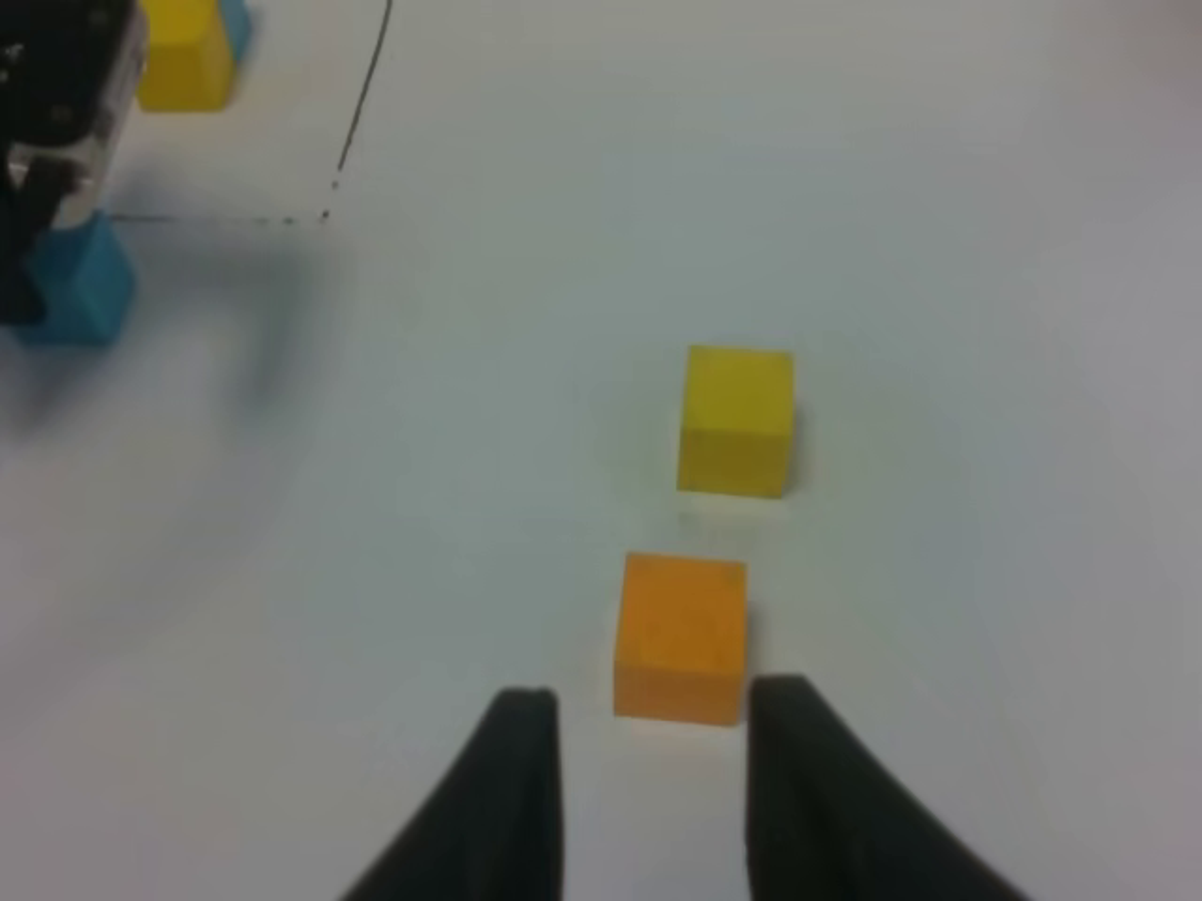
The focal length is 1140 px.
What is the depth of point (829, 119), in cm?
58.9
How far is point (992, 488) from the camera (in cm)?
44.2
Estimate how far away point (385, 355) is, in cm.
48.8
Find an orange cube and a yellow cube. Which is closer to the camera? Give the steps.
Orange cube: pixel (678, 635), depth ≈ 36.3 cm
Yellow cube: pixel (735, 419), depth ≈ 41.3 cm
Comparison: 36.3 < 41.3
Answer: orange cube
